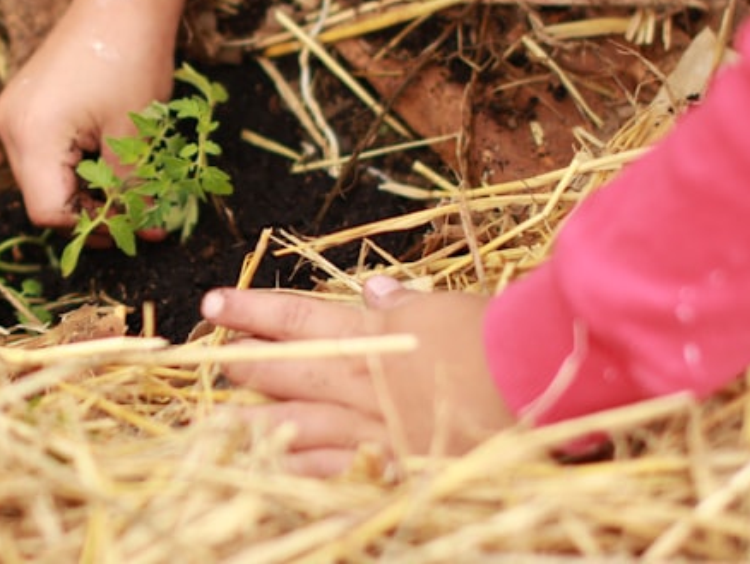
Prompt: Which one is farther, camera-wise: the red sleeve cuff at <552, 355> or the green seedling at <154, 172>?
Response: The green seedling.

